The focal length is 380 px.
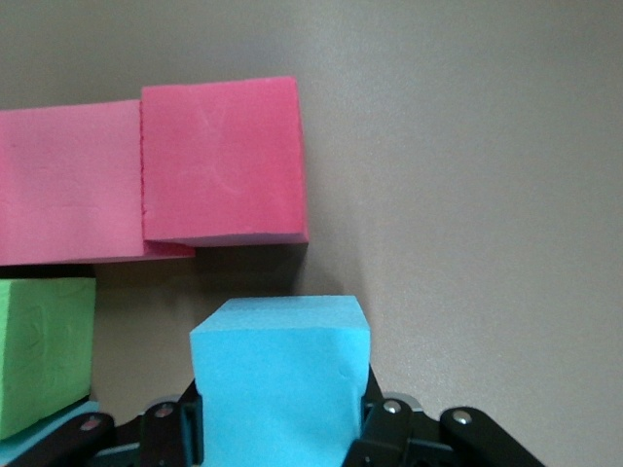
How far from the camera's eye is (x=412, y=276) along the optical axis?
0.20 m

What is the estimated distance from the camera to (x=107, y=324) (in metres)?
0.20

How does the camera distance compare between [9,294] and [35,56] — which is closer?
[9,294]

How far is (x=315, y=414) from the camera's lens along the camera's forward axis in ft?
0.38

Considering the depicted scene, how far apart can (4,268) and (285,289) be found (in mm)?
120

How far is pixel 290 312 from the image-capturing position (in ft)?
0.47

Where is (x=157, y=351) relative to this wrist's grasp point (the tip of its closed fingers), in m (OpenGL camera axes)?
(-0.071, -0.001, -0.032)

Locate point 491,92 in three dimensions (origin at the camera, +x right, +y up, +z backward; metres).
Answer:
(0.096, 0.077, -0.203)

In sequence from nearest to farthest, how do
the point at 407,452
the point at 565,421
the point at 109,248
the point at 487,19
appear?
1. the point at 407,452
2. the point at 109,248
3. the point at 565,421
4. the point at 487,19

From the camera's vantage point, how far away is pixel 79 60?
21.1 cm

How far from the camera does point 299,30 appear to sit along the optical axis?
0.21 metres

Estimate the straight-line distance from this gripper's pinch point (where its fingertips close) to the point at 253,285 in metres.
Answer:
0.05

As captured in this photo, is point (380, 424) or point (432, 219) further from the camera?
point (432, 219)

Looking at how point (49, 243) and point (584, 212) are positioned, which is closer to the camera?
point (49, 243)

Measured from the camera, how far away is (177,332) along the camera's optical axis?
196mm

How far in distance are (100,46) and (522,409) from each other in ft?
0.98

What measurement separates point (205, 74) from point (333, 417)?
185mm

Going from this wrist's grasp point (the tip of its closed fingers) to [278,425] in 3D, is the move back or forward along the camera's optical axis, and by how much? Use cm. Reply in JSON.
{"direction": "back", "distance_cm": 4.8}

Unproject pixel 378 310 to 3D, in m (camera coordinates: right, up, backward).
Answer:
(0.033, -0.039, -0.194)

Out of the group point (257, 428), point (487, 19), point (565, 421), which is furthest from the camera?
point (487, 19)

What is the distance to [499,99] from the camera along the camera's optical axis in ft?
0.67

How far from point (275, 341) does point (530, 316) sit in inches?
5.71

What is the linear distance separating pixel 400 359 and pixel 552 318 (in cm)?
8.1

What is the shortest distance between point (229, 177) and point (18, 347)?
0.11 meters

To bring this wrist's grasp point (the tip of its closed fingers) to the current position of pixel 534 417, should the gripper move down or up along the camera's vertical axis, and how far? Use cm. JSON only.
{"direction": "down", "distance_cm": 3.2}

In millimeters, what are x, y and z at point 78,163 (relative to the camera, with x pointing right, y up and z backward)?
(-91, 27, -144)

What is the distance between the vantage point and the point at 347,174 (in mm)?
201
